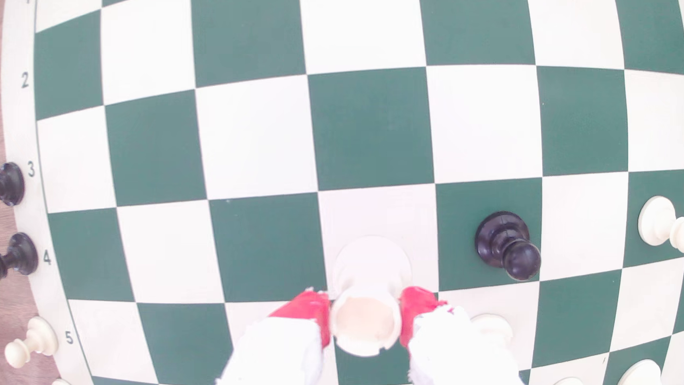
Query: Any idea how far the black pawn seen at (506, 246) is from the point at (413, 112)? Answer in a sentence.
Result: A straight line from the black pawn seen at (506, 246) to the point at (413, 112) would be 5.0 cm long.
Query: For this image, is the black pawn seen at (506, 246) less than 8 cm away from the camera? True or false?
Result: False
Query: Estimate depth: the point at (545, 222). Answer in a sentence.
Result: The distance between the lens and the point at (545, 222) is 15.8 cm.
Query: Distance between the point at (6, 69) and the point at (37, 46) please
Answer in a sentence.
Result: The distance separating the point at (6, 69) and the point at (37, 46) is roughly 2.2 cm.
